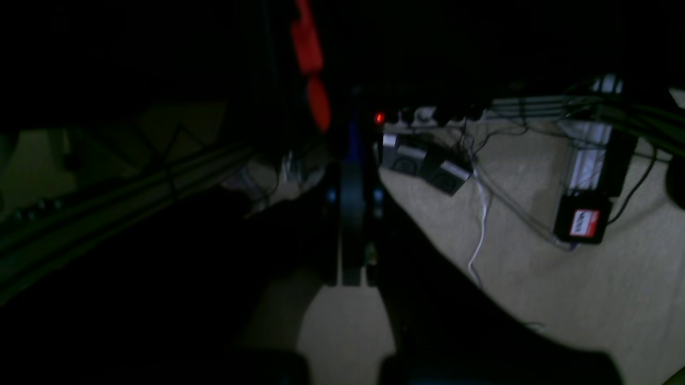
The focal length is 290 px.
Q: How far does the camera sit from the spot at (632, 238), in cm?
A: about 75 centimeters
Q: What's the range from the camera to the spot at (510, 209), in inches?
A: about 32 inches
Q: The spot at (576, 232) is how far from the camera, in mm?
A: about 702 millimeters
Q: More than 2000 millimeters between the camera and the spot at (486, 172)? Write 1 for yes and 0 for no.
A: 0
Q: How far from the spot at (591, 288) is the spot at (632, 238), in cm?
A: about 18 centimeters
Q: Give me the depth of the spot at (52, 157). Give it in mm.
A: about 839 millimeters
